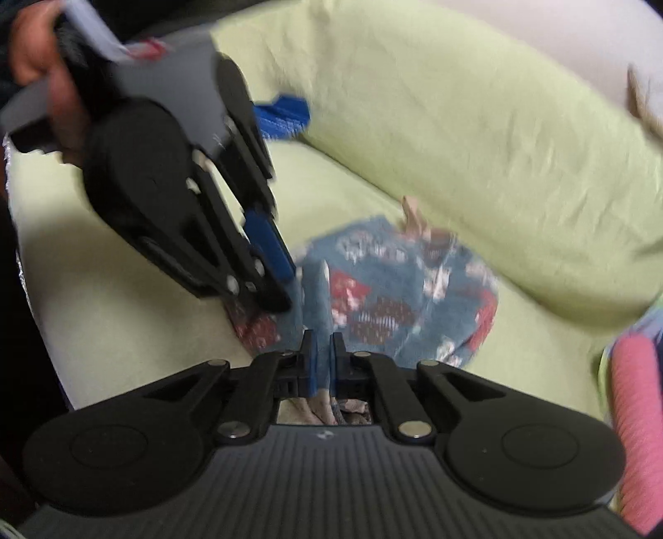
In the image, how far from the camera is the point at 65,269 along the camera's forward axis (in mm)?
200

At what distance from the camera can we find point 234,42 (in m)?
0.639

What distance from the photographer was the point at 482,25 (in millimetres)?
378

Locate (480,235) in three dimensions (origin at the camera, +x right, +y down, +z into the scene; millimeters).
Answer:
(269, -58, 485)

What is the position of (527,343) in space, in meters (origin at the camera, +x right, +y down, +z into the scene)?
(0.278, 0.101, 0.350)

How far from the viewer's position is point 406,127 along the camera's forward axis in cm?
49.9

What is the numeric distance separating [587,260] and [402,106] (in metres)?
0.425

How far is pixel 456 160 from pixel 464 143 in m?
0.034

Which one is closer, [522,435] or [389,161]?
[522,435]

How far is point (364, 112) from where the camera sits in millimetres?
530

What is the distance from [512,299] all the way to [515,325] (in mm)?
82

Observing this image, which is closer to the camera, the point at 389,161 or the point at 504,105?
the point at 504,105

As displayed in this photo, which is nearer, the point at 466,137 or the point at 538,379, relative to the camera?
the point at 538,379

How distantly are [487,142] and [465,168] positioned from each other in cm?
6.2

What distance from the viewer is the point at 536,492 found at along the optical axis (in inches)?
1.29

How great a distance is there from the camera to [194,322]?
212mm

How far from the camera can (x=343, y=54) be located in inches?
20.03
